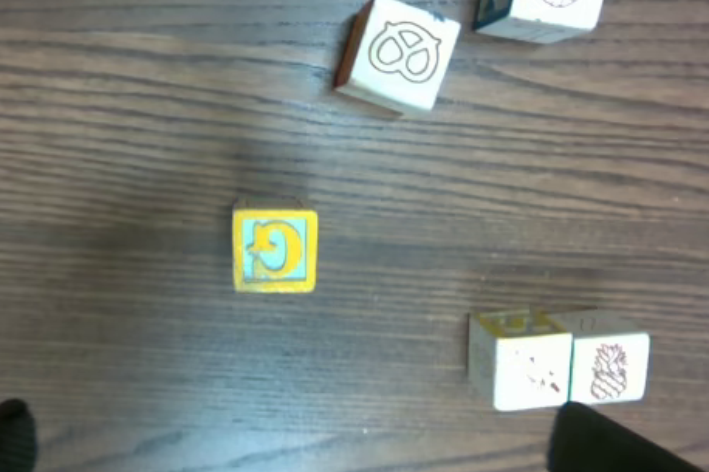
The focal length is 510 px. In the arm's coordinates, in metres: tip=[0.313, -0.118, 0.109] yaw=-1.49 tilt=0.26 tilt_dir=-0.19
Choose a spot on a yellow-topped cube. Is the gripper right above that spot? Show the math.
Yellow-topped cube: pixel (276, 225)
Spot straight below the gripper: (264, 296)
Gap right in the image: about 0.004 m
Gap up in the image: about 0.026 m
Image right, in the arm's axes = (cos(yaw), sin(yaw)) = (cos(-1.49), sin(-1.49)) = (0.081, -0.997)
Image up, in the arm's axes = (-sin(yaw), cos(yaw)) = (0.997, 0.081)
Move = gap right * image right + gap up * image up = 0.004 * (0.081, -0.997) + 0.026 * (0.997, 0.081) = (0.026, -0.002) m
New position = tip + move = (0.313, -0.118) + (0.026, -0.002) = (0.339, -0.120) m
Length of the move = sqrt(0.026^2 + (-0.002)^2) = 0.026 m
Lined up (within 0.02 m)? 0.026 >= 0.02, so no
